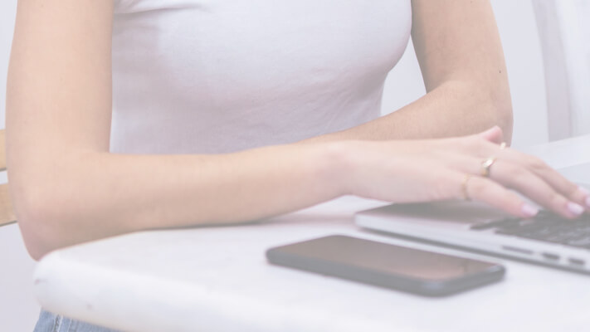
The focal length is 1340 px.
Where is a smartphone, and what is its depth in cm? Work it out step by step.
Pixel: (387, 266)
Edges: (265, 251), (502, 277)
Size in pixels = √((502 - 265)² + (277 - 251)²) = 238 px
Real size ≈ 12.9 cm
Depth = focal length · real size / size in pixels = 1340 · 12.9 / 238 = 72.6 cm
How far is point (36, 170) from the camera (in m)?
0.946
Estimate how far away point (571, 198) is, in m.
0.838
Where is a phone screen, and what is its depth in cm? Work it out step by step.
Pixel: (387, 257)
Edges: (273, 249), (490, 269)
Size in pixels = √((490 - 273)² + (269 - 249)²) = 218 px
Real size ≈ 12.1 cm
Depth = focal length · real size / size in pixels = 1340 · 12.1 / 218 = 74.4 cm
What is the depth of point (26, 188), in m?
0.942
